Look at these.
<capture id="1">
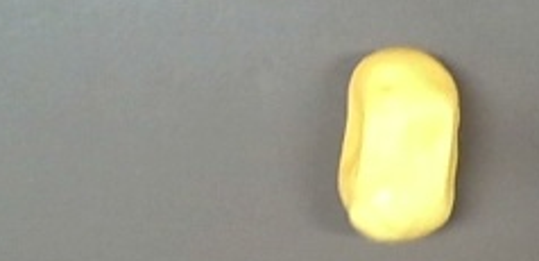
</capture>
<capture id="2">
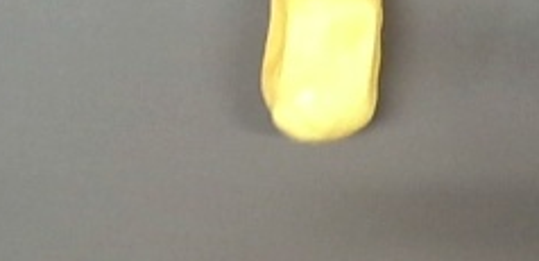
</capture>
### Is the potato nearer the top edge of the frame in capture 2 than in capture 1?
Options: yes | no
yes

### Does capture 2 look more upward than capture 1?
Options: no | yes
no

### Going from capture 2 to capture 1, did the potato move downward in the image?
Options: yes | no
yes

